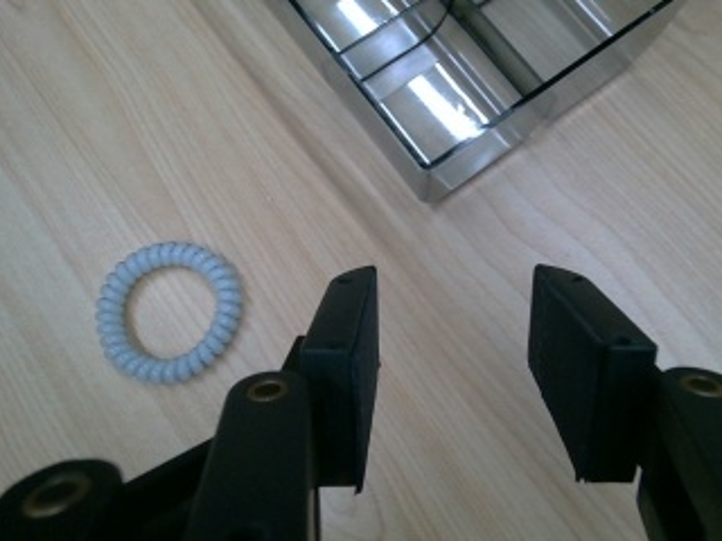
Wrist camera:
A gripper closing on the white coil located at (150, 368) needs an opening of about 5.2 cm.
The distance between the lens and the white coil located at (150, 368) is 17.8 cm.
